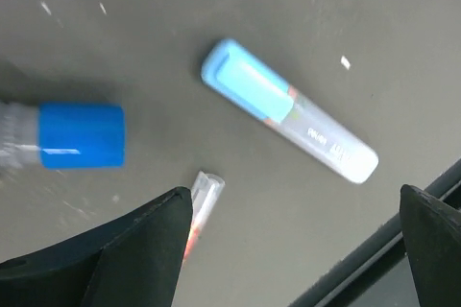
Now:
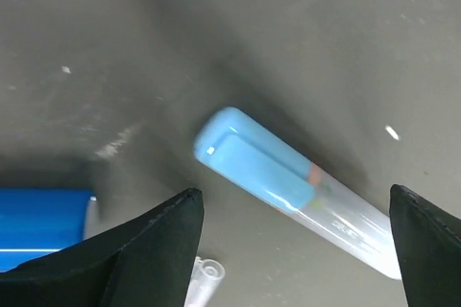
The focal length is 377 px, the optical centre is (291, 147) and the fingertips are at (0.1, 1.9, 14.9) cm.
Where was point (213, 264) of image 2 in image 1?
[215, 177]
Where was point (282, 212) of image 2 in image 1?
[267, 125]
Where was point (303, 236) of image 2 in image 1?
[284, 148]
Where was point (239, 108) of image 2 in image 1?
[234, 39]
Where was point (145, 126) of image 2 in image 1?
[162, 54]
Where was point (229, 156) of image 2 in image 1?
[228, 75]
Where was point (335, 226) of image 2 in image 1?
[309, 135]
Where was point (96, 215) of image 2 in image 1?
[129, 131]
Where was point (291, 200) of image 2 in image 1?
[275, 111]
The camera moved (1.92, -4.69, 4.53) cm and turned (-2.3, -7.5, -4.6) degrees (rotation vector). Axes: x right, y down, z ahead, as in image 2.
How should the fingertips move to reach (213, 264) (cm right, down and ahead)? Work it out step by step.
In image 1: (215, 177)
Lens distortion: small
With the camera's turn undone = (215, 177) rotated by (2.3, 7.5, 4.6) degrees = (264, 157)
Disparity in y = 157 - 264 = -107 px
Pixels from centre = 157 - 147 = 10 px
Depth = (focal length * move down - pixels from centre * move ahead) / disparity = (377 * (-4.69) - 10 * 4.53) / (-107) = (-1768.13 - 45.3) / (-107) = -1813.43 / (-107) = 16.9 cm
Right of the camera = (x - centre x) * depth / focal length = (213 - 291) * 16.9 / 377 = -3.5 cm
Down from the camera = (y - centre y) * depth / focal length = (264 - 147) * 16.9 / 377 = 5.2 cm
Offset = (right, down, depth) - fingertips = (-3.5, 5.2, 16.9) - (0.1, 1.9, 14.9) = (-3.6, 3.3, 2.0) cm
If I closed now, would that point be between the fingertips? no
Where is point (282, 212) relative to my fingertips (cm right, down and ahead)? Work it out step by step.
In image 1: (267, 125)
Lens distortion: small
With the camera's turn undone = (267, 125) rotated by (2.3, 7.5, 4.6) degrees = (319, 110)
Disparity in y = 110 - 212 = -102 px
Pixels from centre = 110 - 147 = -37 px
Depth = (focal length * move down - pixels from centre * move ahead) / disparity = (377 * (-4.69) - (-37) * 4.53) / (-102) = (-1768.13 - (-167.61)) / (-102) = -1600.52 / (-102) = 15.7 cm
Right of the camera = (x - centre x) * depth / focal length = (282 - 291) * 15.7 / 377 = -0.4 cm
Down from the camera = (y - centre y) * depth / focal length = (212 - 147) * 15.7 / 377 = 2.7 cm
Offset = (right, down, depth) - fingertips = (-0.4, 2.7, 15.7) - (0.1, 1.9, 14.9) = (-0.5, 0.8, 0.8) cm
If I closed now, would that point be between the fingertips? maybe
